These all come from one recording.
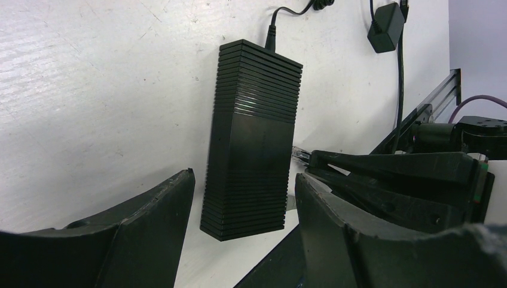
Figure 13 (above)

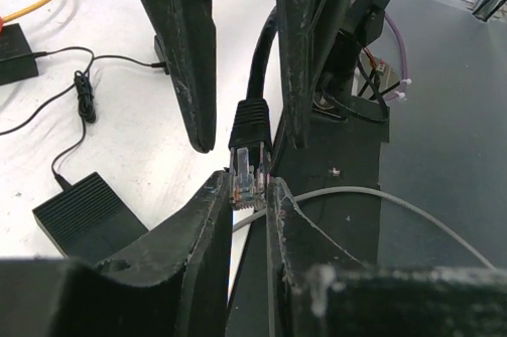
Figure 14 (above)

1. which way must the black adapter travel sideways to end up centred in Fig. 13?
Left
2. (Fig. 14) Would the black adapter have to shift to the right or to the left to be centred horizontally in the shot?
Right
